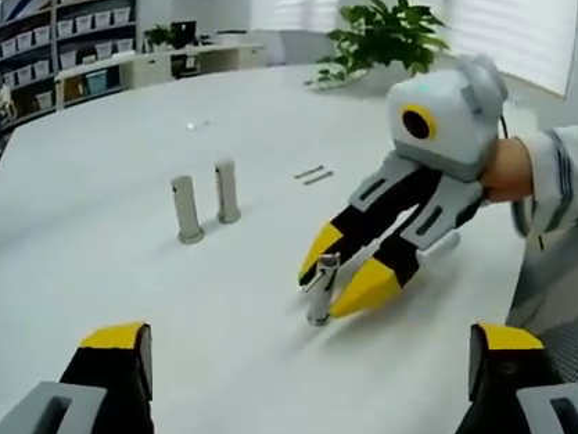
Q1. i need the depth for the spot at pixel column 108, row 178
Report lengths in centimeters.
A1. It's about 37.4 cm away.

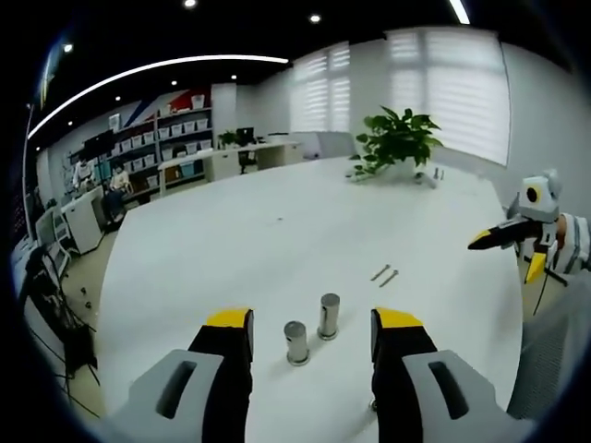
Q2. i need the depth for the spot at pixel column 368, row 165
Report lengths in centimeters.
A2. It's about 79.9 cm away.

